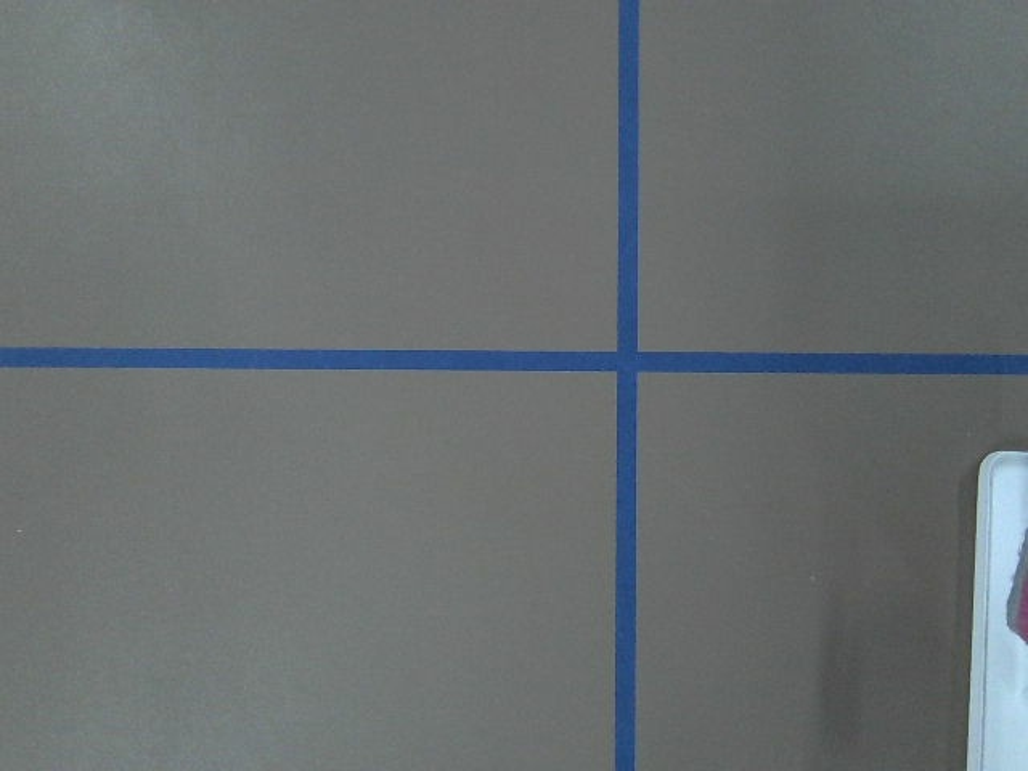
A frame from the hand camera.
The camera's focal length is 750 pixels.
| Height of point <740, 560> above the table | 0 inches |
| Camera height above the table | 15 inches |
